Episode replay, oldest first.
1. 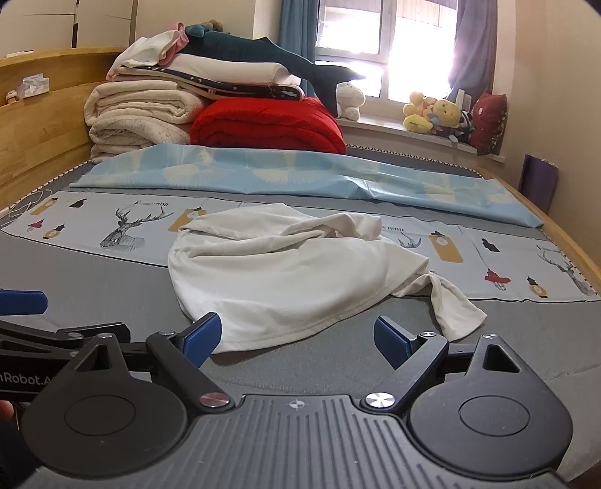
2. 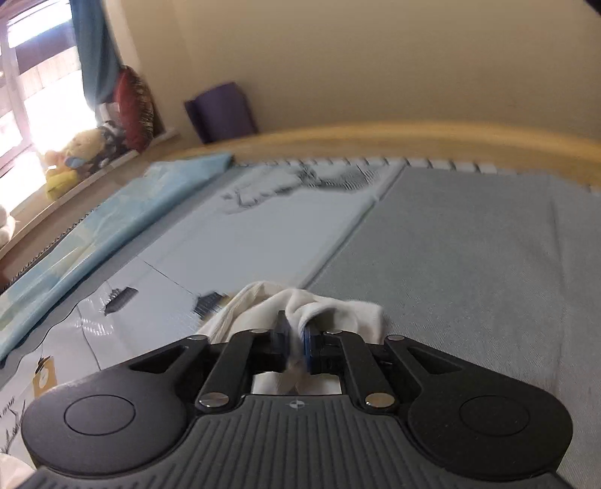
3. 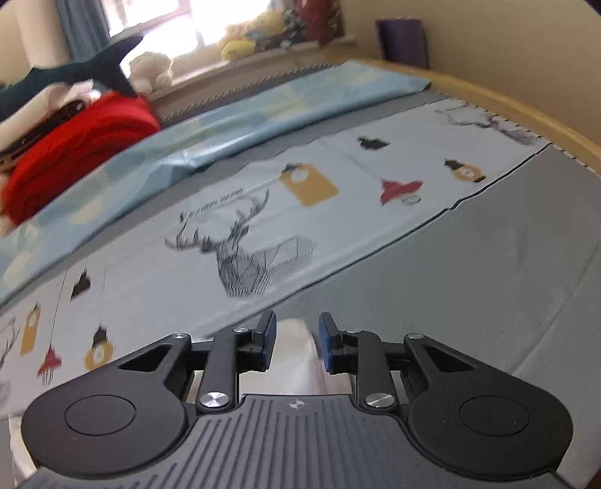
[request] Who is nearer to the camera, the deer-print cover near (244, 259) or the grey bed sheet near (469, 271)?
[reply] grey bed sheet
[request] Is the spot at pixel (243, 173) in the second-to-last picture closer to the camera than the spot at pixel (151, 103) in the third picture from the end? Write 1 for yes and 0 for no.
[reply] 1
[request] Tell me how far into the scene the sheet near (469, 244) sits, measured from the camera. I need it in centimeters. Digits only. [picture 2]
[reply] 20
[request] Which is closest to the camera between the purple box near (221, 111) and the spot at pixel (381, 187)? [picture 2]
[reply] spot at pixel (381, 187)
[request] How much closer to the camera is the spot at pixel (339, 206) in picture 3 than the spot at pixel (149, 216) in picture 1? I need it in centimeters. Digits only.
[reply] 27
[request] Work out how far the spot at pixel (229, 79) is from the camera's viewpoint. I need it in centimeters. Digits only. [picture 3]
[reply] 107
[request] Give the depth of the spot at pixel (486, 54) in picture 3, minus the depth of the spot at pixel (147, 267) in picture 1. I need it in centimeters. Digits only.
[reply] 22
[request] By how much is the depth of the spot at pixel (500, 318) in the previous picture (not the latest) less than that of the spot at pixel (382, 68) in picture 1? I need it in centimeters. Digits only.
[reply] 176
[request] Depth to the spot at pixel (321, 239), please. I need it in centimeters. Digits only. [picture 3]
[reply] 35
